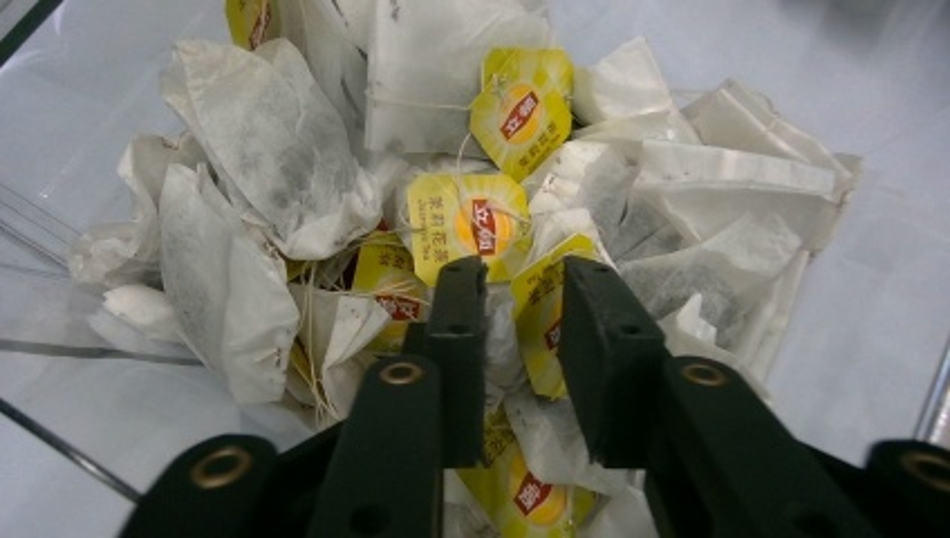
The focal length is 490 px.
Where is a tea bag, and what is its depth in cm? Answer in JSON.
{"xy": [222, 276], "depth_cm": 10.8}
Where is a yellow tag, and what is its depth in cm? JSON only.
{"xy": [467, 207], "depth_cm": 12.3}
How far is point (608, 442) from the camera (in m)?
0.073
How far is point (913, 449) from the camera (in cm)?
5.8
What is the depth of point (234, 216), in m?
0.109
